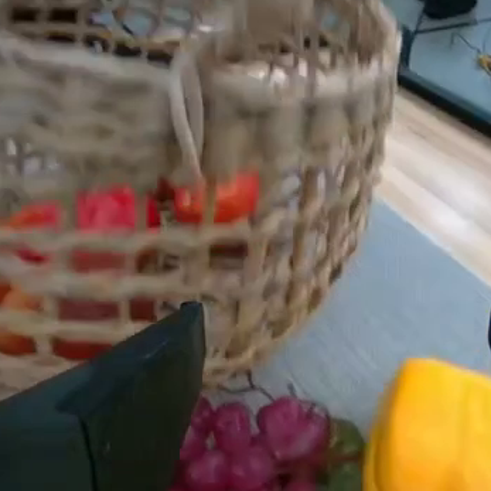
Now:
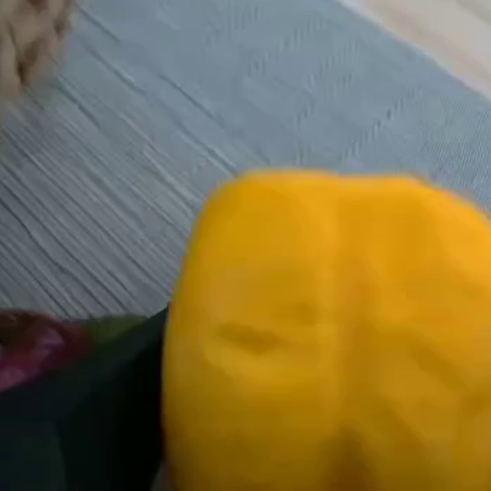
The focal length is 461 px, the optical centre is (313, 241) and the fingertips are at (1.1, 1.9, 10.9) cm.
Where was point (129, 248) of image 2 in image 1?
[334, 387]
